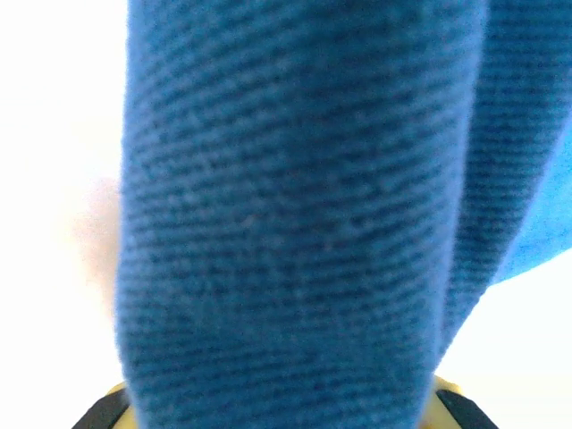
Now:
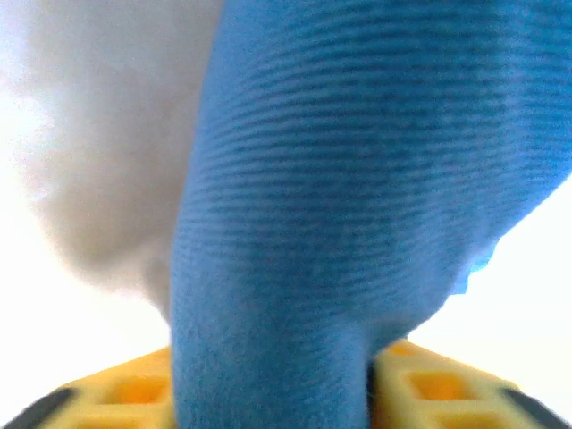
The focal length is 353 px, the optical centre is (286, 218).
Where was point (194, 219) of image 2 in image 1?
moved
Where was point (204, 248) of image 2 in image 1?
moved
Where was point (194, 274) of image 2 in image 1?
moved
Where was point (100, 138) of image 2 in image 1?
out of view
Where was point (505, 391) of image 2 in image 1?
on the gripper
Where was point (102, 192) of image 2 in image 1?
out of view
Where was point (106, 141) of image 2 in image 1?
out of view
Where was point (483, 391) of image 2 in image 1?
on the gripper
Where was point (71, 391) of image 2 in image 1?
on the gripper
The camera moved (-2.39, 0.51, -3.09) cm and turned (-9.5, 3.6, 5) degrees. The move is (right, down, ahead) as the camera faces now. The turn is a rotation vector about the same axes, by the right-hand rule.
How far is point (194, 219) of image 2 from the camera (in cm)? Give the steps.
In image 1: it moved, so can't triangulate
Depth ≈ 6.7 cm
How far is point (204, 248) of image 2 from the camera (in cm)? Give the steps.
In image 1: it moved, so can't triangulate
Depth ≈ 6.5 cm
